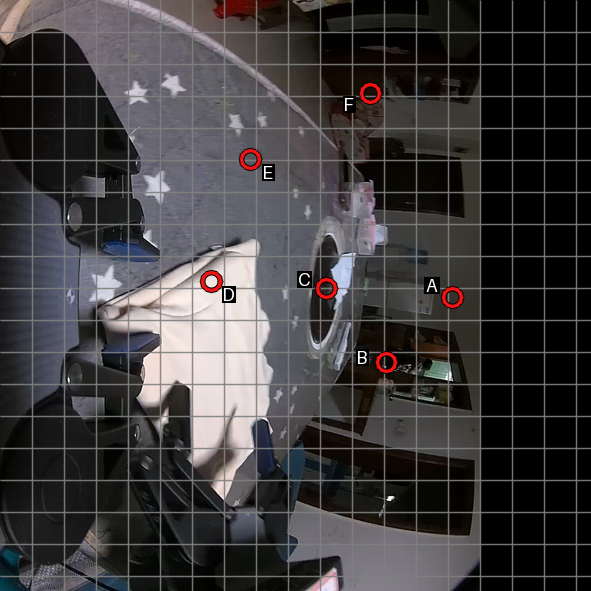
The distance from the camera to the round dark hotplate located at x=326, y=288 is 0.573 m.
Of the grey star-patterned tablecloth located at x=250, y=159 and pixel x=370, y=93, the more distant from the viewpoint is pixel x=370, y=93.
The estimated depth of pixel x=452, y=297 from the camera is 3.504 m.
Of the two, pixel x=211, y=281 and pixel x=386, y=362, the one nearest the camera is pixel x=211, y=281.
